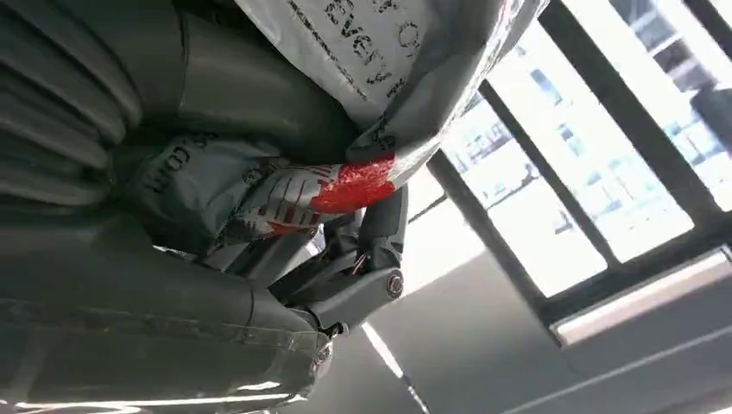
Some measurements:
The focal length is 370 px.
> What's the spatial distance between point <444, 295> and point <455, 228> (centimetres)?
67.9 cm
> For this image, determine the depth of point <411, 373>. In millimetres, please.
3968 mm
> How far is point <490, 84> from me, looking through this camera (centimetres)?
332.2 cm
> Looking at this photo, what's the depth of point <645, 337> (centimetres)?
290.8 cm
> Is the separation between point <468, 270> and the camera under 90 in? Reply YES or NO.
NO
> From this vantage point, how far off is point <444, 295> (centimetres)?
371.1 cm
